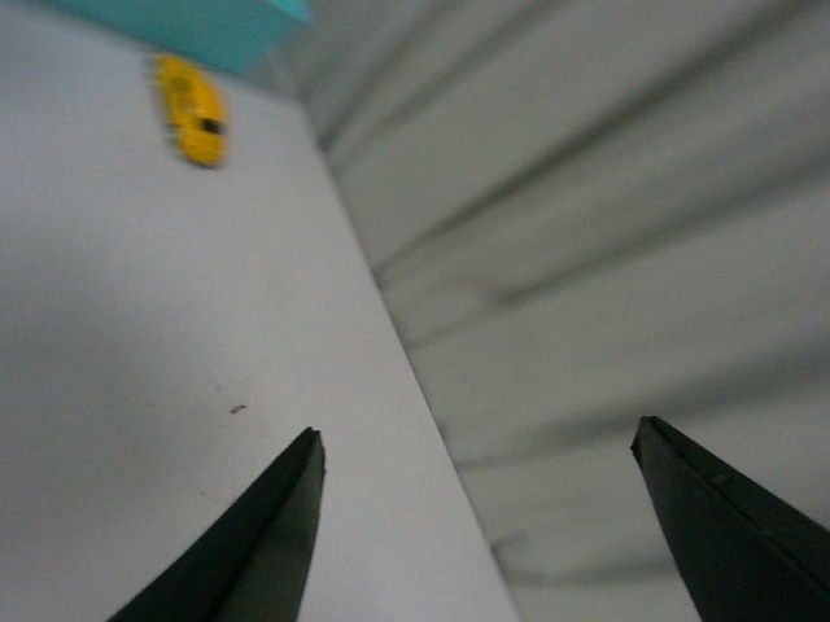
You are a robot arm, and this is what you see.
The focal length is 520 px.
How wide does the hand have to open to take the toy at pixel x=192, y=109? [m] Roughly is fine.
0.05
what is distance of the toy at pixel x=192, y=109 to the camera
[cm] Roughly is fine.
40
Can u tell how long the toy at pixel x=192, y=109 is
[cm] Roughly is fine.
9
